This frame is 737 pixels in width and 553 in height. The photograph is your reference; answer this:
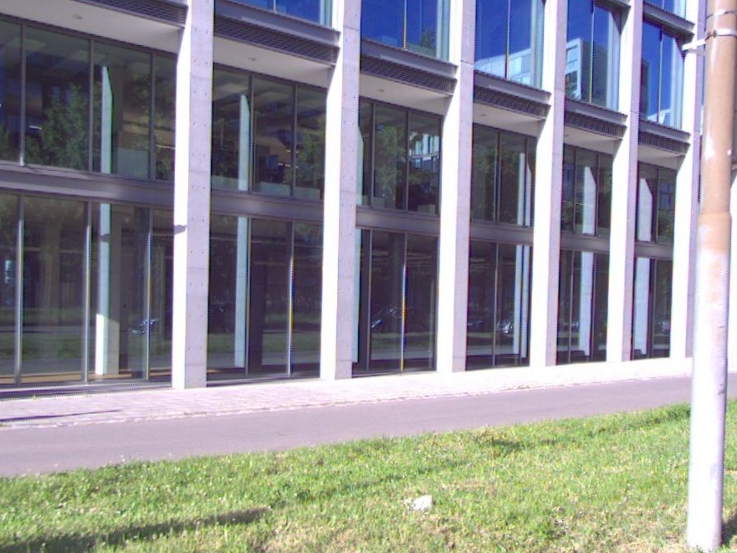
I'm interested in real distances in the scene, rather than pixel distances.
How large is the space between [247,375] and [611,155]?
16.7 meters

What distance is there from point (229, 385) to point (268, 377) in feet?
8.51

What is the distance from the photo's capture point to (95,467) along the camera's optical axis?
8.11 m

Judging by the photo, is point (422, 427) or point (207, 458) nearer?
point (207, 458)

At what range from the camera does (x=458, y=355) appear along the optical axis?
67.9ft

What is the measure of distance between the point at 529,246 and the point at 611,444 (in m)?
19.5

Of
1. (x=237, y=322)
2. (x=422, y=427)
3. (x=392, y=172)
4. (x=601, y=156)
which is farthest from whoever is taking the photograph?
(x=392, y=172)

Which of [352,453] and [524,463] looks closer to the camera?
[524,463]

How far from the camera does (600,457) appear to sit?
8138mm

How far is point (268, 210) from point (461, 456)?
1096 cm

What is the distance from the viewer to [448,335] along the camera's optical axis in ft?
68.1

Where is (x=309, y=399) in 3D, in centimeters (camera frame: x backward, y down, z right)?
(-1431, 206, -104)

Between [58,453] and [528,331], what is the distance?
21.3 metres

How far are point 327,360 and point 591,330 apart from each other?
15.3m

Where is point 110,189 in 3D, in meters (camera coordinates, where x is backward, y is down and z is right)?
(-16.57, -1.69, -5.22)

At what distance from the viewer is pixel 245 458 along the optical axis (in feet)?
29.3

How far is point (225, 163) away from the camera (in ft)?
96.6

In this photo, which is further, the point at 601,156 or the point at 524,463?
the point at 601,156

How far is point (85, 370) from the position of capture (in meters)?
18.5

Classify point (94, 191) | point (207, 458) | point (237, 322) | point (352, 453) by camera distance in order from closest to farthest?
point (207, 458) < point (352, 453) < point (94, 191) < point (237, 322)

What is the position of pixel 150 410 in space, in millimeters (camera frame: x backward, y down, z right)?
(-12361, 1966, -3313)

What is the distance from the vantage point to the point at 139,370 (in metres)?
18.8

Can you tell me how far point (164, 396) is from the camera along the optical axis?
13.9 m
